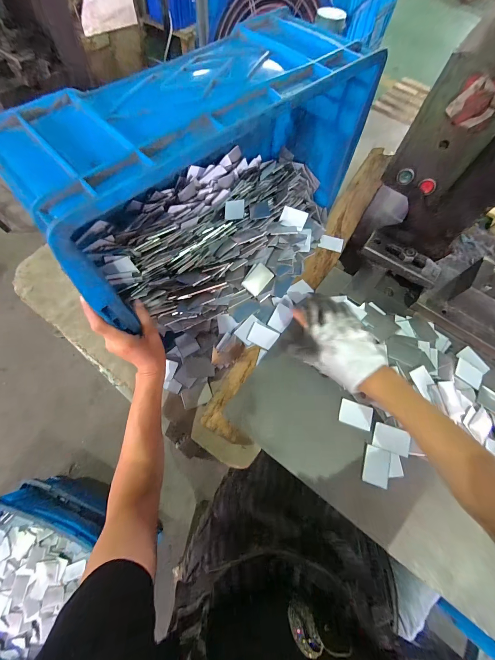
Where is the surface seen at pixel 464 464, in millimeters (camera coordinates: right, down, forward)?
(212, 131, 257)

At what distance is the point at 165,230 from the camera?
42.5 centimetres

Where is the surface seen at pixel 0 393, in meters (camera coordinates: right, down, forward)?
(-1.458, 0.373, 1.553)

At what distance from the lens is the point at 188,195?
433 mm

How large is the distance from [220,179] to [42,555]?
1036 mm

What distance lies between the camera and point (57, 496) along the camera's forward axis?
2.820 ft

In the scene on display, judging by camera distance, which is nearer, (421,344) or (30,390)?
(421,344)

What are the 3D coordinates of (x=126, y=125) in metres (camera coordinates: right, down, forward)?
(-0.116, -0.196, 0.251)

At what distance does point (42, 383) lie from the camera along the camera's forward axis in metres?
1.389

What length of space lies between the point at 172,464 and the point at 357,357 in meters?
0.958

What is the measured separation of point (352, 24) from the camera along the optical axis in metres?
1.392

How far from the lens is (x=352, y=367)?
333 mm

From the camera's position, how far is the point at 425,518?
0.352 meters

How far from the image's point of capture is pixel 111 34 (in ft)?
2.876

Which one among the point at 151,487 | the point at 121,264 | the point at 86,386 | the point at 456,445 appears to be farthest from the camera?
the point at 86,386

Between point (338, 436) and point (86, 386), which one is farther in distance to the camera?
point (86, 386)

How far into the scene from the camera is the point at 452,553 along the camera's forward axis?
337 millimetres

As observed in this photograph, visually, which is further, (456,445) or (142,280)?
(142,280)

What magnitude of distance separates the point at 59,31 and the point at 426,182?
44.82 inches

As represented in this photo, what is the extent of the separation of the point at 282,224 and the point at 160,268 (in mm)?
239

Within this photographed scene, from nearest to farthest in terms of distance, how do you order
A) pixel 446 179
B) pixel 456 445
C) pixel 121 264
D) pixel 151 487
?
pixel 456 445, pixel 151 487, pixel 121 264, pixel 446 179

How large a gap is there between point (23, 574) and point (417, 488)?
98.2 cm

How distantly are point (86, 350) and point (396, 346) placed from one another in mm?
539
